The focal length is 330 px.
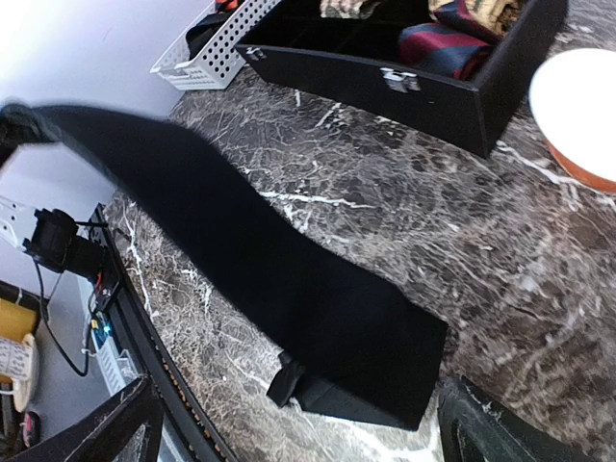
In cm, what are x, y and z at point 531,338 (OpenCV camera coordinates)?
(14.6, 6.7, 16.4)

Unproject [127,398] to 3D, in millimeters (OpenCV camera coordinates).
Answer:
(-48, 46, 75)

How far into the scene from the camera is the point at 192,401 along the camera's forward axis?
28.3cm

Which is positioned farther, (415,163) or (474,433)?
(415,163)

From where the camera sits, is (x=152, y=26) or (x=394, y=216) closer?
(x=394, y=216)

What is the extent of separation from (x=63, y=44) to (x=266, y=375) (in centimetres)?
67.7

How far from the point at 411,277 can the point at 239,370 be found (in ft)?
0.549

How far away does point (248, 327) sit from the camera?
28.7cm

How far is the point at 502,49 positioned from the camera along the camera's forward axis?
0.559 ft

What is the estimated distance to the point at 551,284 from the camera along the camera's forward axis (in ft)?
0.554

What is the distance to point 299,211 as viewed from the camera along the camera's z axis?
311 millimetres

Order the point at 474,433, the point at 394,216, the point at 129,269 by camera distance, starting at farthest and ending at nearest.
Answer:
the point at 129,269 → the point at 394,216 → the point at 474,433

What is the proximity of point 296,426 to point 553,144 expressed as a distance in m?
0.261

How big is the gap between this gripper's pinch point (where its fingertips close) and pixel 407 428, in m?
0.130

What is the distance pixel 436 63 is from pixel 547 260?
0.156 meters

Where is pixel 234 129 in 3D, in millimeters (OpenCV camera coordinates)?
(-91, -143, 442)

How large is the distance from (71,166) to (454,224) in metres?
0.705

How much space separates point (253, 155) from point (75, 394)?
1.545ft

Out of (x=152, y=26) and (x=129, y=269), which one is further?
(x=152, y=26)

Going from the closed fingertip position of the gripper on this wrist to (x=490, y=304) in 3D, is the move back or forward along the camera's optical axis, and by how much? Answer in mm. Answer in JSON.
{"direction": "forward", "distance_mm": 95}

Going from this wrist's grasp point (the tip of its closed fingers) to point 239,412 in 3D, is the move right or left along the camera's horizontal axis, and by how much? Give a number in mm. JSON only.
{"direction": "left", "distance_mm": 52}

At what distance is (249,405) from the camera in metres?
0.251

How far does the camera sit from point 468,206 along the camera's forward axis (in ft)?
0.733

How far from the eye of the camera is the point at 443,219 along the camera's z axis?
0.231m

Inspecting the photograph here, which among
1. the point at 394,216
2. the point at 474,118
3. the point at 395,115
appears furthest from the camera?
the point at 395,115

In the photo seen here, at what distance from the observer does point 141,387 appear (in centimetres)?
8.4

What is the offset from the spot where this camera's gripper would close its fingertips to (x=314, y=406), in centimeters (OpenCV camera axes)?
(1.1, 7.8, 12.8)
